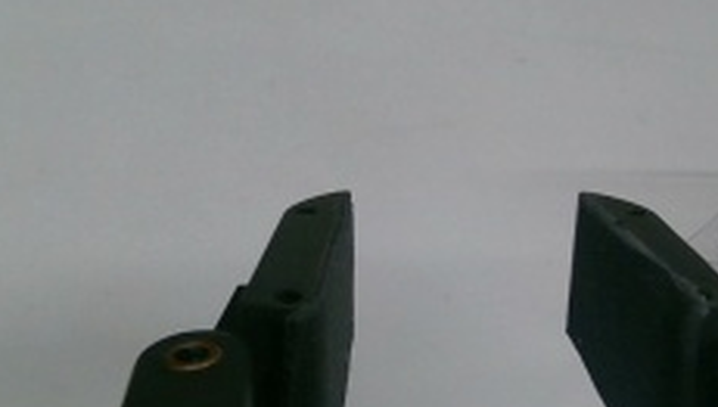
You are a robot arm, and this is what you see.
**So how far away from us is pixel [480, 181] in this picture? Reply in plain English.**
In camera coordinates, pixel [480, 181] has a depth of 10.4 inches.

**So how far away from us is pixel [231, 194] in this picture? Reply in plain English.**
In camera coordinates, pixel [231, 194] has a depth of 9.1 inches.

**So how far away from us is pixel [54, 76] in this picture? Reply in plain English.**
In camera coordinates, pixel [54, 76] has a depth of 9.5 inches.

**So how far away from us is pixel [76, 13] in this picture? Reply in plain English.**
In camera coordinates, pixel [76, 13] has a depth of 10.3 inches.

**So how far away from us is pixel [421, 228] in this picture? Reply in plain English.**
In camera coordinates, pixel [421, 228] has a depth of 9.6 inches.

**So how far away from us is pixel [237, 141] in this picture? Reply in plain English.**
In camera coordinates, pixel [237, 141] has a depth of 9.7 inches.

